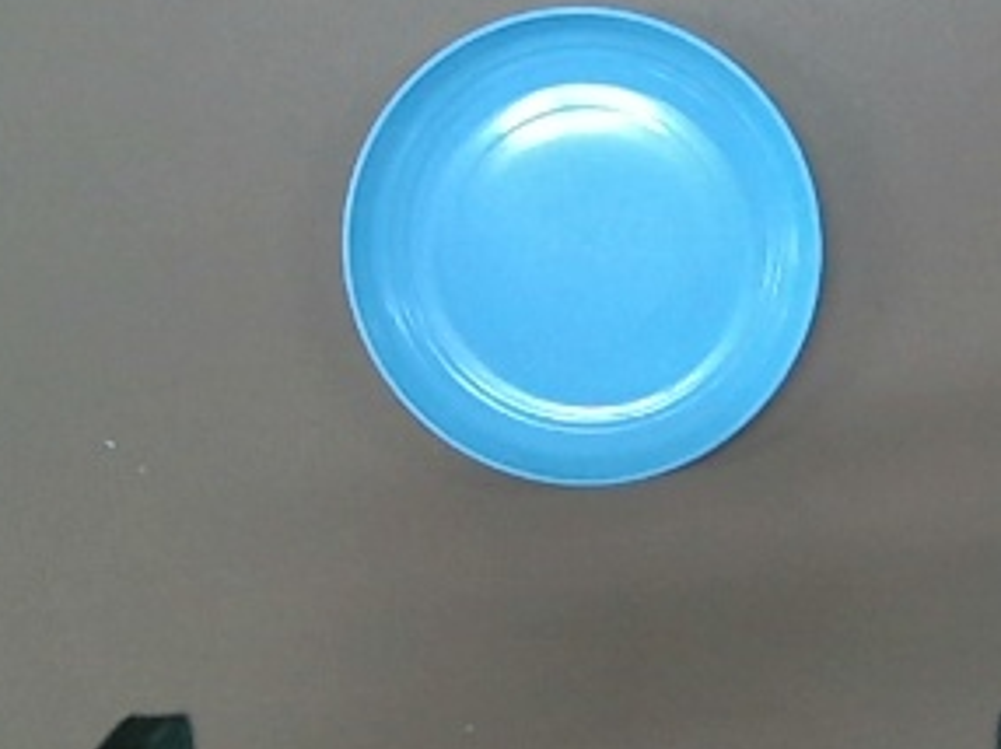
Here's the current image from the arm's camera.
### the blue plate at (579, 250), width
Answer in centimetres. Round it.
~20 cm

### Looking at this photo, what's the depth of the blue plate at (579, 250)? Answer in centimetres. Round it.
~57 cm

